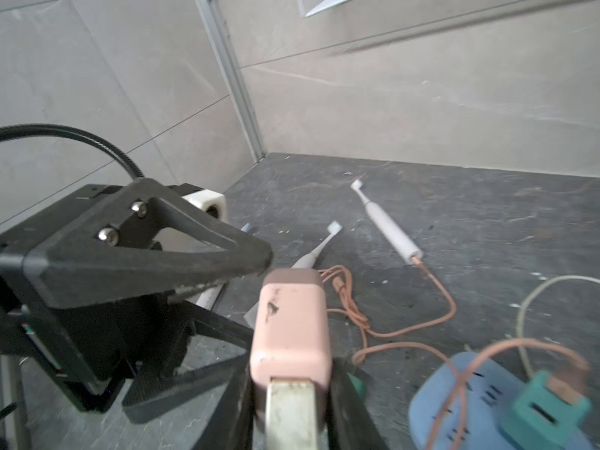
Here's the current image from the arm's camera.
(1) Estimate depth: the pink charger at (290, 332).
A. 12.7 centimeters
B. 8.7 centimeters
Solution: B.
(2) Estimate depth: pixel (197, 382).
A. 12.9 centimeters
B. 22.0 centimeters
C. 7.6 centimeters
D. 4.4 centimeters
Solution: A.
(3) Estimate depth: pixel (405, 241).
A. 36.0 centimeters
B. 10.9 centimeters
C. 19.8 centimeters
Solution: A.
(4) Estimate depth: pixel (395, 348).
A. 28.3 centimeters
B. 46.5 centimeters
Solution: A.
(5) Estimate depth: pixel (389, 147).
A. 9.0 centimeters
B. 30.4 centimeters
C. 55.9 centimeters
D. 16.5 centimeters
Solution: C.
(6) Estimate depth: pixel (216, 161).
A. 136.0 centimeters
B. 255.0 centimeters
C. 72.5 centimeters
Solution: C.
